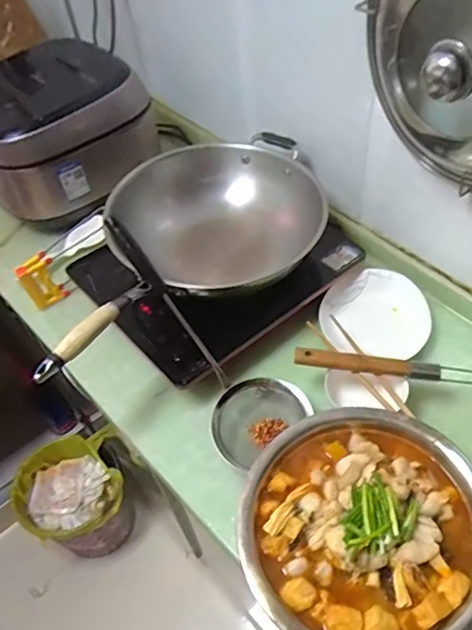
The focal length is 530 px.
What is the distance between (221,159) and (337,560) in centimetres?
67.3

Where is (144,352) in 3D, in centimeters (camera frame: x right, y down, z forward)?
(-14.6, 6.3, 87.1)

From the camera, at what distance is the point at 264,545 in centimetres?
57.7

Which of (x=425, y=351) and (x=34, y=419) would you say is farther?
(x=34, y=419)

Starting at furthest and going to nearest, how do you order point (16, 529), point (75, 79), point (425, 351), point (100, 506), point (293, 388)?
point (16, 529) > point (100, 506) > point (75, 79) > point (425, 351) > point (293, 388)

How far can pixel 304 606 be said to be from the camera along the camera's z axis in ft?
1.74

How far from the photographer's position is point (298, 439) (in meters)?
0.66

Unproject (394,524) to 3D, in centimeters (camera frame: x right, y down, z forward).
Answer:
(17.3, 22.8, 54.6)

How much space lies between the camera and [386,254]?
0.91 metres

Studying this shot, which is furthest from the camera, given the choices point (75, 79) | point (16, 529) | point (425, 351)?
point (16, 529)

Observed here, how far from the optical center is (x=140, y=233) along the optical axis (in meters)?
0.87

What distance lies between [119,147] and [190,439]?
59.0 centimetres

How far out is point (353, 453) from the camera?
631 millimetres

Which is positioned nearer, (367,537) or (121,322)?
(367,537)

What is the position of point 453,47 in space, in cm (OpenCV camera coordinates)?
(24.0, -29.3, 58.8)

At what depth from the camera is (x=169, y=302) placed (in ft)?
2.43

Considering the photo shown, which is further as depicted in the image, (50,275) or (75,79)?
(75,79)

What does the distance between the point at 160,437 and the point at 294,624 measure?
334mm

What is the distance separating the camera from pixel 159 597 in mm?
1465

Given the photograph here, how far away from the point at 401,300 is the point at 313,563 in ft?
1.55

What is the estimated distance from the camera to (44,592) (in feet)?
4.72

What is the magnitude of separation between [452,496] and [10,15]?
129.7cm

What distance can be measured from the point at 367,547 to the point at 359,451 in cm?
12.1
